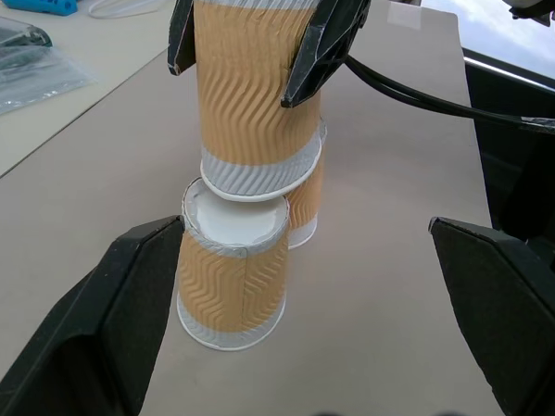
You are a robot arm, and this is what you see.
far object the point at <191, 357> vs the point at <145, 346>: the point at <191, 357>
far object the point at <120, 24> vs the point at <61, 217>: the point at <120, 24>
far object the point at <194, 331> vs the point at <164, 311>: the point at <194, 331>
